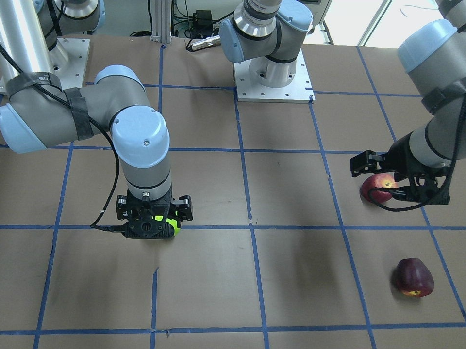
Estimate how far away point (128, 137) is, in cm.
44.0
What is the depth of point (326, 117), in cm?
105.9
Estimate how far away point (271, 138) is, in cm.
101.0
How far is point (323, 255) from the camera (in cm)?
83.6
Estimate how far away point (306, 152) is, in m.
0.989
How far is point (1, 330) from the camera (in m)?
0.721
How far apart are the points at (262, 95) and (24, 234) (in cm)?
79.6
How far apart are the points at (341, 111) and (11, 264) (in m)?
1.039
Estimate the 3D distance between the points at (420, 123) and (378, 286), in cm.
57.0
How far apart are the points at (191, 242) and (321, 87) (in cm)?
69.9
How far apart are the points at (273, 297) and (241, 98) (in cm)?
60.9
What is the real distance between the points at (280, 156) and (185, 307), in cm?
49.7
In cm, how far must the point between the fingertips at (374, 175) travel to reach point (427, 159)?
19.4
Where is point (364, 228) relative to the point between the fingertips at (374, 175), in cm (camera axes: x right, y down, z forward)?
5.3, 13.6, 14.3
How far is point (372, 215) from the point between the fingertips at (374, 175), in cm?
21.5
